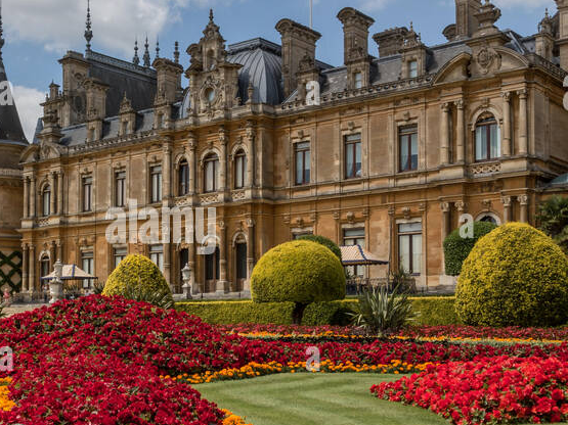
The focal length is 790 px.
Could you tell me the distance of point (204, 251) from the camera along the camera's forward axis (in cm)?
4585

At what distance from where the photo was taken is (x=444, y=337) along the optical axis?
19969 mm

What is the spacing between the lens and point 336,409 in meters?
10.8

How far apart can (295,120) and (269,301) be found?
19627mm

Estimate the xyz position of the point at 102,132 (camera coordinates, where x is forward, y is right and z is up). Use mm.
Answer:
(53838, -12573, 5598)

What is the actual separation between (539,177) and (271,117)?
15.0 meters

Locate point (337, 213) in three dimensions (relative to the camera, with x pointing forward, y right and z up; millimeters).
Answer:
(43121, 2721, -75)

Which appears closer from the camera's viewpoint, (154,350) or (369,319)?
(154,350)

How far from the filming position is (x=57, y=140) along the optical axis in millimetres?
55014

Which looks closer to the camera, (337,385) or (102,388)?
(102,388)

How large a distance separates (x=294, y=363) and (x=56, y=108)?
46306 mm

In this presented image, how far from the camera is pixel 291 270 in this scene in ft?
87.3

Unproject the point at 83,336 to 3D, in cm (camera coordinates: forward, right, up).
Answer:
(1365, -359, -222)

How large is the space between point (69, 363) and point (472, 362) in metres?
6.18

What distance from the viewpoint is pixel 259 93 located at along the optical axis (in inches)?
1830

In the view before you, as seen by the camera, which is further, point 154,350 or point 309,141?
point 309,141

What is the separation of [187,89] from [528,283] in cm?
3200

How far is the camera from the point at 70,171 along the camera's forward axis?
52964mm

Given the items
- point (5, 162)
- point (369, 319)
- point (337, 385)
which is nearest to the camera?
point (337, 385)

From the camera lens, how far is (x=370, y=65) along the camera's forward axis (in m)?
43.8

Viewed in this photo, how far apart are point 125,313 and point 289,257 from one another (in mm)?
12462

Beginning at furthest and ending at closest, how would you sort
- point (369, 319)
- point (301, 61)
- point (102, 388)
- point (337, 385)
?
1. point (301, 61)
2. point (369, 319)
3. point (337, 385)
4. point (102, 388)

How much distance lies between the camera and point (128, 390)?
8.74m
